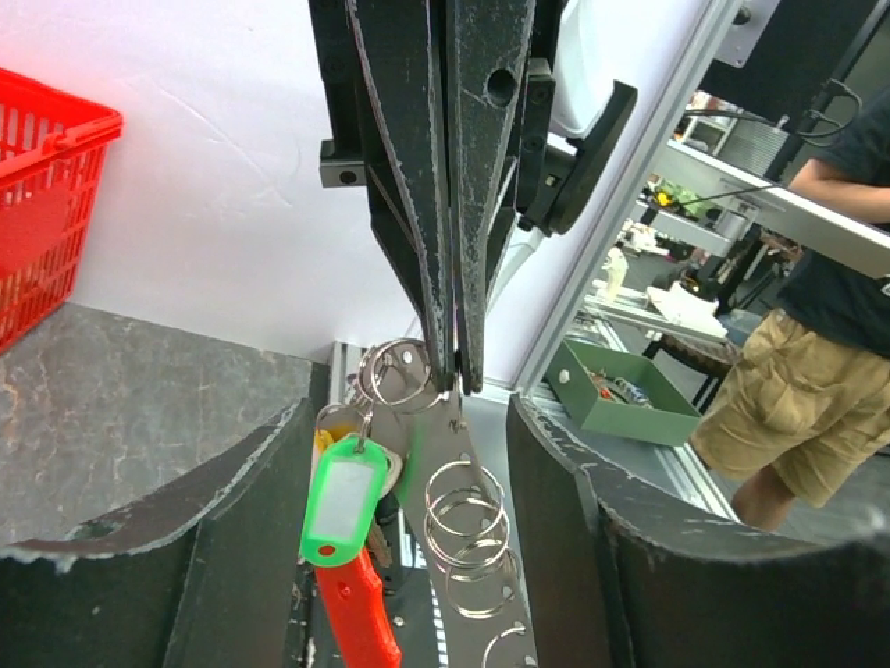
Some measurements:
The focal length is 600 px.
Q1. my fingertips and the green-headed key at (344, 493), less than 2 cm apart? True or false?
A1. False

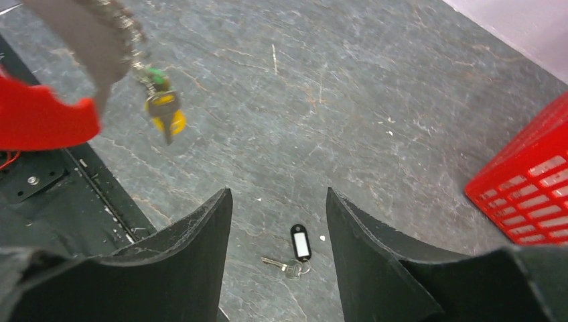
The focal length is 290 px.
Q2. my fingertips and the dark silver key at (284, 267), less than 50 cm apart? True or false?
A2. True

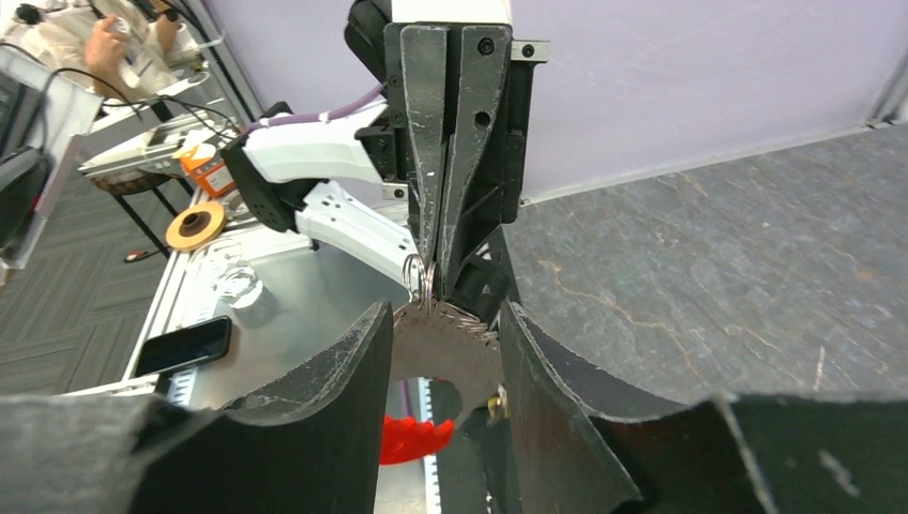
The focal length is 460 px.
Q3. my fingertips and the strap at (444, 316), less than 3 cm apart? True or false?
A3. False

